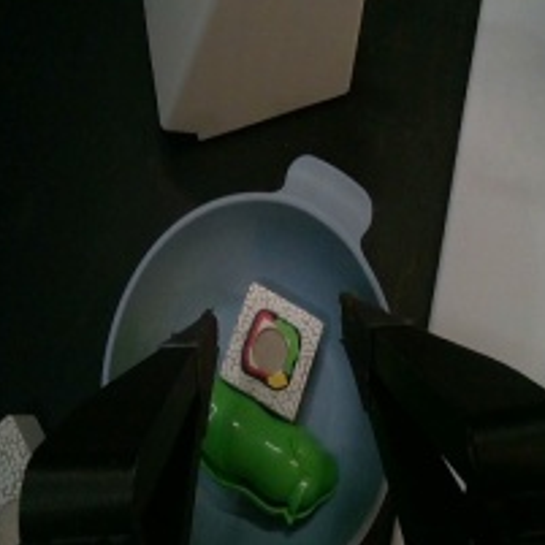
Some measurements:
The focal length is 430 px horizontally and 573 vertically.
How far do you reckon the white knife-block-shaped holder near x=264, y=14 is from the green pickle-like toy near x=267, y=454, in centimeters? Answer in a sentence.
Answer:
It's about 13.3 cm.
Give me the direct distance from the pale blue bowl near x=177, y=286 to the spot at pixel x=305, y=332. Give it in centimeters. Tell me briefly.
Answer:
Somewhere around 5.8 cm.
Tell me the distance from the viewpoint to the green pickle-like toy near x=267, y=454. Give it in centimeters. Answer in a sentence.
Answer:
The camera is 16.9 cm from the green pickle-like toy near x=267, y=454.
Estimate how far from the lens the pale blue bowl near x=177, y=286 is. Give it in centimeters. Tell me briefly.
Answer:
Roughly 19.0 cm from the viewpoint.
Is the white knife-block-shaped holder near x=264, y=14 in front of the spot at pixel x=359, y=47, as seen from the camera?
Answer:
Yes.
